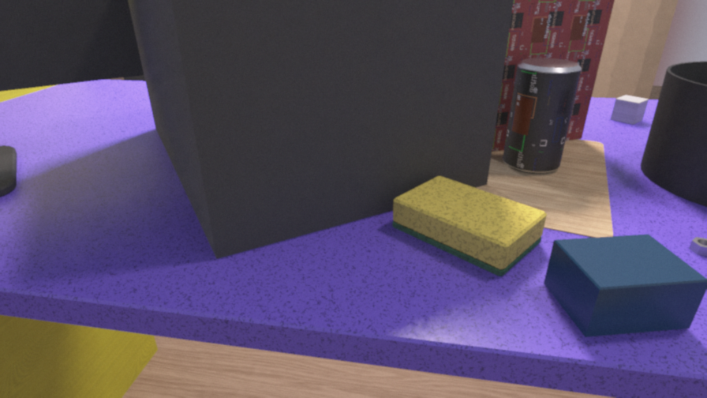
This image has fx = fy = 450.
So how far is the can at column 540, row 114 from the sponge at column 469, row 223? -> 20.2cm
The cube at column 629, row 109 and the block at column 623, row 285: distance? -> 52.1cm
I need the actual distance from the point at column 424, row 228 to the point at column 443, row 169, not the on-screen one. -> 9.5cm
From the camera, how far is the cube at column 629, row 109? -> 68.9cm
